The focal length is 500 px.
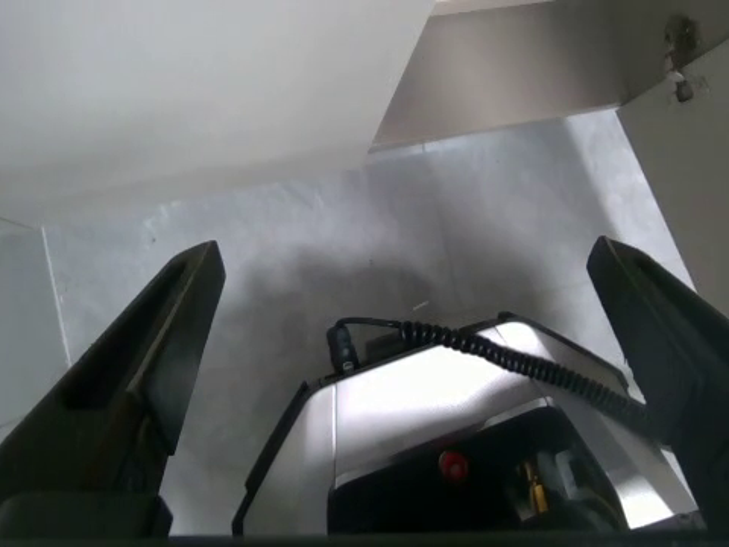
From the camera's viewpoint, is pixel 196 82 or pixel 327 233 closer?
pixel 196 82

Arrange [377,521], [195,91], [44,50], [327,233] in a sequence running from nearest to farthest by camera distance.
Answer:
[44,50] → [195,91] → [377,521] → [327,233]

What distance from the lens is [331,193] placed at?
71.7cm

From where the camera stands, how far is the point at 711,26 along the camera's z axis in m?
0.520

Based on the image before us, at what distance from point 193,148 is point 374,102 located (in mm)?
163

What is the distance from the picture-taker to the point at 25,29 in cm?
22.9

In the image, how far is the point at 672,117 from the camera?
597mm

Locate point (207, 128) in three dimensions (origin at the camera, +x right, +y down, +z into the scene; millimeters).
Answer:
(-125, -115, 396)

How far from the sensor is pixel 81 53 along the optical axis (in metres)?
0.258

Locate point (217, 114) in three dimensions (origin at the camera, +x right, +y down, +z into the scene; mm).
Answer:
(-110, -120, 377)

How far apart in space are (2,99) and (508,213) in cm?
63.6

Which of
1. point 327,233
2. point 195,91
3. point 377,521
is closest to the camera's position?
point 195,91

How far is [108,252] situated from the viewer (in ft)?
2.210

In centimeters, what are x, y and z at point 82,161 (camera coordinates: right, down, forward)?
(-23.0, -9.1, 40.7)

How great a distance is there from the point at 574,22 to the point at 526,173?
0.213m

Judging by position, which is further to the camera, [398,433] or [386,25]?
[398,433]

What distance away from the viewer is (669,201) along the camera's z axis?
2.129ft

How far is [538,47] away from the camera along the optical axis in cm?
64.2

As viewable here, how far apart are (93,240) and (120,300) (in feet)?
0.284

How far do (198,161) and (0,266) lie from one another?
0.283 meters

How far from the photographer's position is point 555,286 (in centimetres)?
77.4

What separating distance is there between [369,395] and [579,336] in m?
0.466

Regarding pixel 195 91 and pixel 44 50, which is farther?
pixel 195 91
